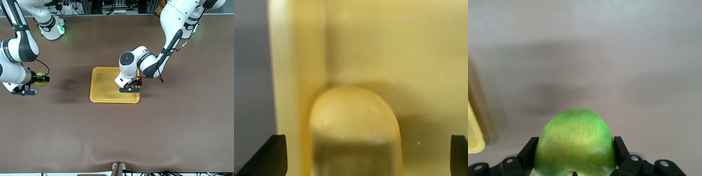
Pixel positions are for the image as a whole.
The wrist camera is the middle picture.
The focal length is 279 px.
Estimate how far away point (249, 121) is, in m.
0.21
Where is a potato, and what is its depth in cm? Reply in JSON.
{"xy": [356, 138], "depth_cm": 16.7}
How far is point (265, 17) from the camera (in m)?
0.20
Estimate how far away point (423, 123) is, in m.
0.20
